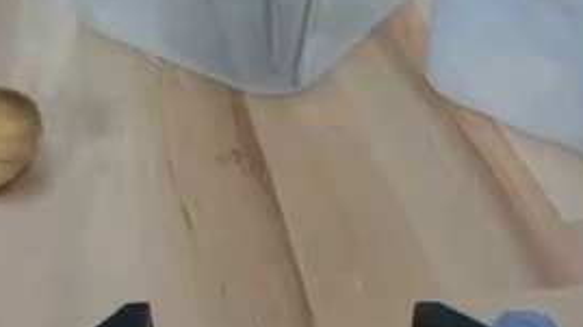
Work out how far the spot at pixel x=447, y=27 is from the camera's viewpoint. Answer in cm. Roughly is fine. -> ~27 cm.
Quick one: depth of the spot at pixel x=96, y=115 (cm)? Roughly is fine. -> ~27 cm.
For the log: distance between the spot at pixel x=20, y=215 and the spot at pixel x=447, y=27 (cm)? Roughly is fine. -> ~17 cm.
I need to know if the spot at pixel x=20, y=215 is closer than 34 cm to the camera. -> Yes.
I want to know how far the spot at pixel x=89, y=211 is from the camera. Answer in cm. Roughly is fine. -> ~23 cm.
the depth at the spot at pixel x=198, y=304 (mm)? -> ~203 mm.
